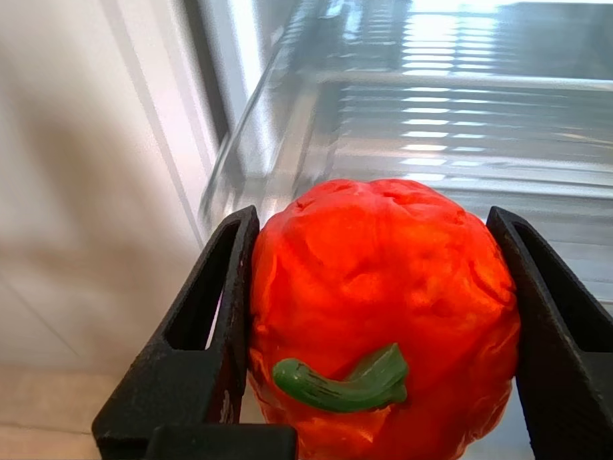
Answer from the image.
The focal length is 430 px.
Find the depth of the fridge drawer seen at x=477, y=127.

47.7 cm

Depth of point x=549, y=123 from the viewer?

46.7 cm

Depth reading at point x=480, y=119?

47.6 cm

